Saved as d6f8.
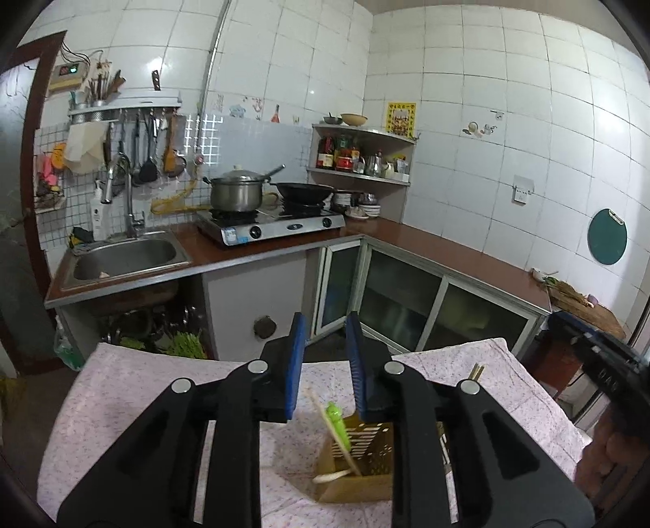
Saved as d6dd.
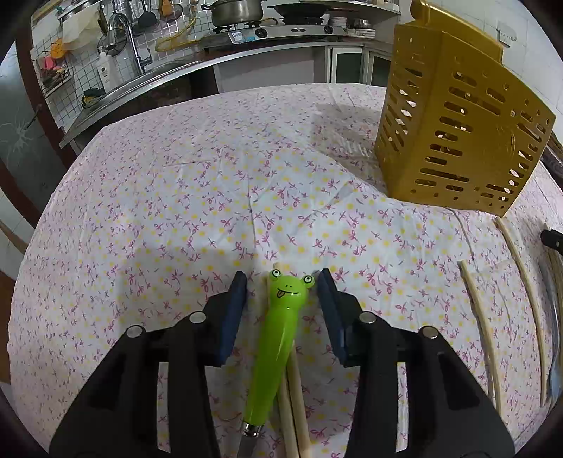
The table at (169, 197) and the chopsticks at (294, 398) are 168 millimetres apart.
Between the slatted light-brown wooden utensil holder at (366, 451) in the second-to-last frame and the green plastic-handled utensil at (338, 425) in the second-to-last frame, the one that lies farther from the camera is the slatted light-brown wooden utensil holder.
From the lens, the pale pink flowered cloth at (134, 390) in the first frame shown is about 305 millimetres away.
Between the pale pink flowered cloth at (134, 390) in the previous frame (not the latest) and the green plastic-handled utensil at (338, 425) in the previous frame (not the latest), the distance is 369 millimetres.
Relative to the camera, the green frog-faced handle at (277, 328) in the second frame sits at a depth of 89 millimetres.
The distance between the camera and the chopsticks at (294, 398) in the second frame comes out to 81 millimetres.
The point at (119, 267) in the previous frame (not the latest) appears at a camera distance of 714 millimetres.
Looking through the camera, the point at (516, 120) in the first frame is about 1078 millimetres away.
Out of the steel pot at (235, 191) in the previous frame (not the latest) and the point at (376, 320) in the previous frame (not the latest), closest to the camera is the steel pot at (235, 191) in the previous frame (not the latest).
